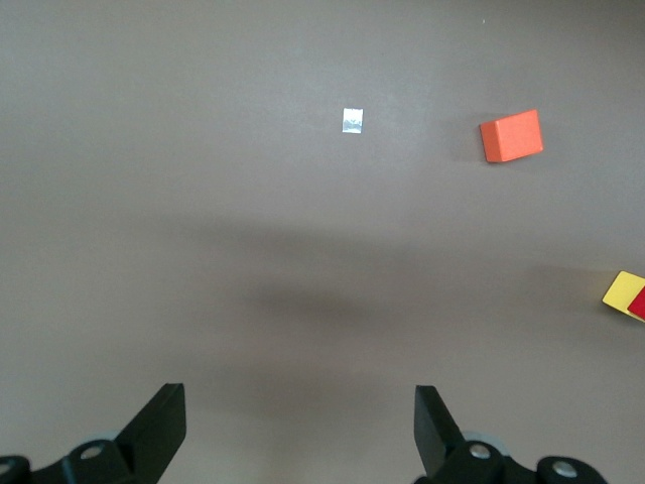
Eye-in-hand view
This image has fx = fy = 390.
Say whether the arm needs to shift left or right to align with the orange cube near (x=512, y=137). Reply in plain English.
right
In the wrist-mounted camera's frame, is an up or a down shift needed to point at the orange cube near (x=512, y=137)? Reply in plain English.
Up in the wrist-cam view.
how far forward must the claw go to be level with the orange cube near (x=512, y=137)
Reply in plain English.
Approx. 11.9 in.
